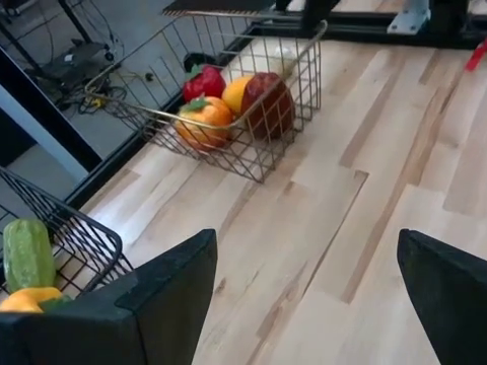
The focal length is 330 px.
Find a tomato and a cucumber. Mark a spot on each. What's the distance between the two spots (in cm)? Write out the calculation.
Tomato: pixel (205, 84), depth ≈ 51.2 cm
Cucumber: pixel (28, 263), depth ≈ 37.1 cm
Difference in the image plane ≈ 29.9 cm
Depth difference = 51.2 − 37.1 = 14.1 cm
Straight-line distance = √(difference in the image plane² + depth difference²) = √(29.9² + 14.1²) = 33.1 cm
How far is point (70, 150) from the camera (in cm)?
159.2
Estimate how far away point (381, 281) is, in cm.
31.0
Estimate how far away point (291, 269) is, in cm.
34.1
